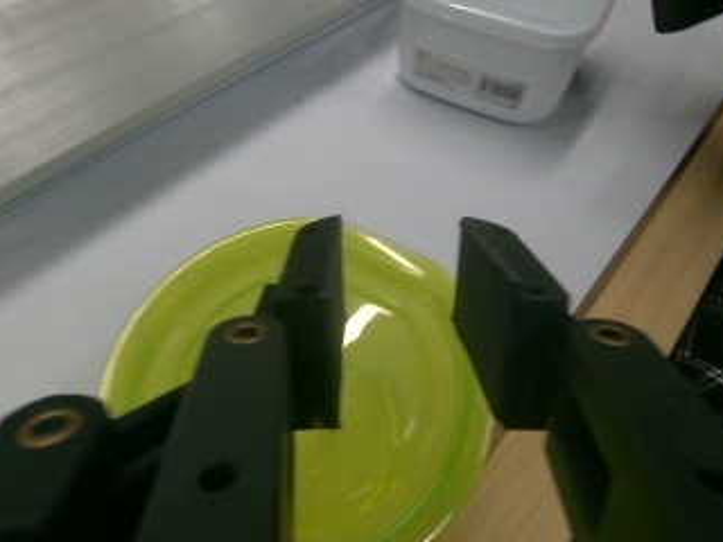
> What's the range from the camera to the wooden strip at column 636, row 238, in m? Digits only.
0.264
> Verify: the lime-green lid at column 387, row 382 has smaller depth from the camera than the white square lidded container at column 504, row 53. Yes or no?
yes
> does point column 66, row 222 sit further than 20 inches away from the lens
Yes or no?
no
